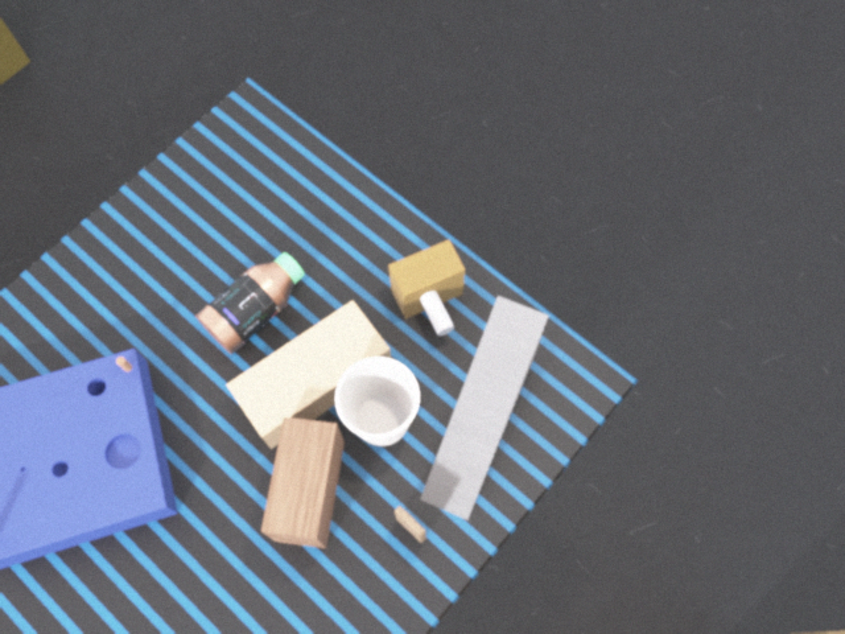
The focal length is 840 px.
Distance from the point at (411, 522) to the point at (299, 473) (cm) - 10.4 cm
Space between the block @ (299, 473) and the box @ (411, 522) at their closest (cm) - 6.0 cm
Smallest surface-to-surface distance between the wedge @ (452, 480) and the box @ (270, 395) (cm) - 7.7 cm
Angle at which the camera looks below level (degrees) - 68°
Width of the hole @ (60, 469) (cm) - 1.5 cm
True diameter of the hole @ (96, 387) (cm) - 1.8 cm
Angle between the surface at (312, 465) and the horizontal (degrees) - 0°
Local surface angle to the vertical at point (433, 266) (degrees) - 90°
